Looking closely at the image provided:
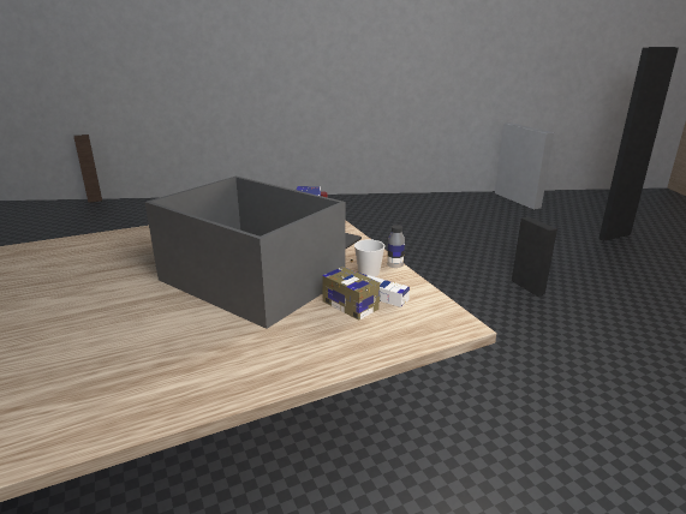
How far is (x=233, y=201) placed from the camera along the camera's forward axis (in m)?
1.464

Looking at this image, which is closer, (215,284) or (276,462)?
(215,284)

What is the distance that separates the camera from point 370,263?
4.327ft

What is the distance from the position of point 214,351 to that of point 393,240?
57.5 centimetres

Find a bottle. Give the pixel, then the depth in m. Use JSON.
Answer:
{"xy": [395, 247], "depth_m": 1.372}

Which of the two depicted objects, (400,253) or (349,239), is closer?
(400,253)

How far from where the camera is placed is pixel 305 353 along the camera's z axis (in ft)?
3.390

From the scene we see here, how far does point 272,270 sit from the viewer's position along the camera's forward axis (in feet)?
3.550

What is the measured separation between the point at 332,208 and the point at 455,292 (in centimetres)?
175.2

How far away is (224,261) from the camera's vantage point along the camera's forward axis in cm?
112.7

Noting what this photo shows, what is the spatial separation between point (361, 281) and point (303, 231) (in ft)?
0.592

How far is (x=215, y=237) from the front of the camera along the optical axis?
1.115 meters

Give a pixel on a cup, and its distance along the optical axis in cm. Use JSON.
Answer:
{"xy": [369, 258], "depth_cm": 131.1}

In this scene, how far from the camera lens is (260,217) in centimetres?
144.4

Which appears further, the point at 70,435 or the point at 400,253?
the point at 400,253

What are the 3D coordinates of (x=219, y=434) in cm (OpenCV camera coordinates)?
(-45.2, 64.9, 183.0)

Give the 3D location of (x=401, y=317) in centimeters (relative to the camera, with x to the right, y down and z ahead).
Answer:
(13.9, 14.3, 115.9)

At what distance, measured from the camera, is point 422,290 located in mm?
1281

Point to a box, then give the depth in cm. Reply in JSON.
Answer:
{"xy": [351, 292], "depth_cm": 113.6}

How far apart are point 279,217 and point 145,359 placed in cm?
54.2
